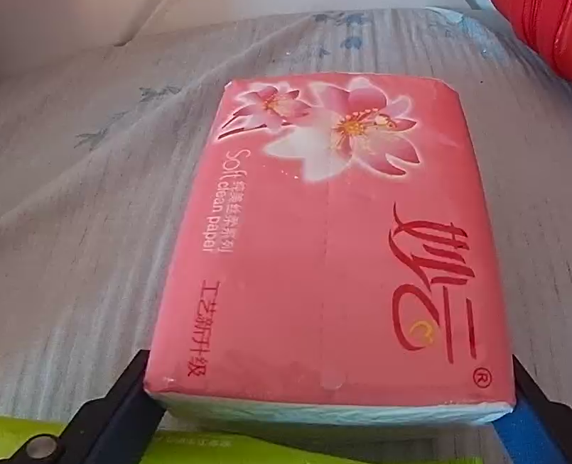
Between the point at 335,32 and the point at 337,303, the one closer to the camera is the point at 337,303.
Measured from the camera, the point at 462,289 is 9.9 cm away.
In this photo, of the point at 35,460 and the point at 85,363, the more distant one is the point at 85,363.
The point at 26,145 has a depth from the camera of 20.8 cm.
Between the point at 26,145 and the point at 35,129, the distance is 1.3 cm.
